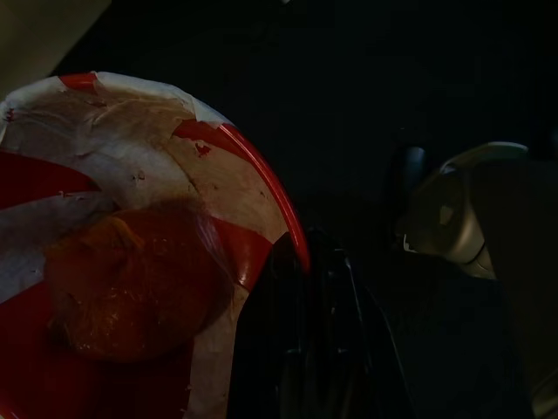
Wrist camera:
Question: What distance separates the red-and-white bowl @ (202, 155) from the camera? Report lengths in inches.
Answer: Approx. 4.9 inches.

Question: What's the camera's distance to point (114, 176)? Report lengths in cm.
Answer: Approx. 14.3 centimetres.

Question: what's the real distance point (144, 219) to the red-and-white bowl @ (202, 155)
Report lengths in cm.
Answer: Approx. 3.4 centimetres.

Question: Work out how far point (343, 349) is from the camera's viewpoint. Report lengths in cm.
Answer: Approx. 6.5 centimetres.

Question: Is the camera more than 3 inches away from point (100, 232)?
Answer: Yes.

